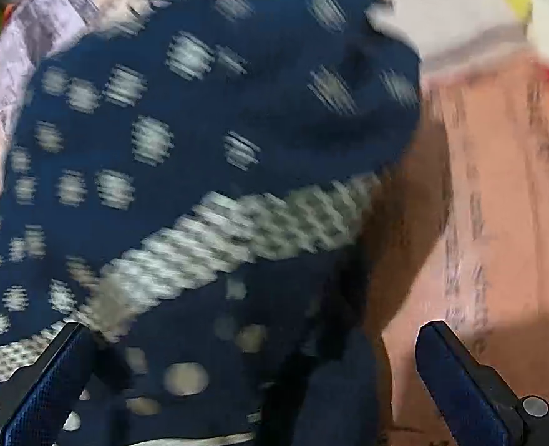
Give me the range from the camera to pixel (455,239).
142 mm, roughly.
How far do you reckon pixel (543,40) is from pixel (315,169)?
~290 mm
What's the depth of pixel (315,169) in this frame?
112 mm from the camera.
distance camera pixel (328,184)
113 mm.
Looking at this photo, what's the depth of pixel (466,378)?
It's roughly 80 mm from the lens.
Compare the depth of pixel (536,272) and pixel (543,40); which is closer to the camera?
Pixel (536,272), by the look of it.
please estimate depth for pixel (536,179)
135 mm from the camera.
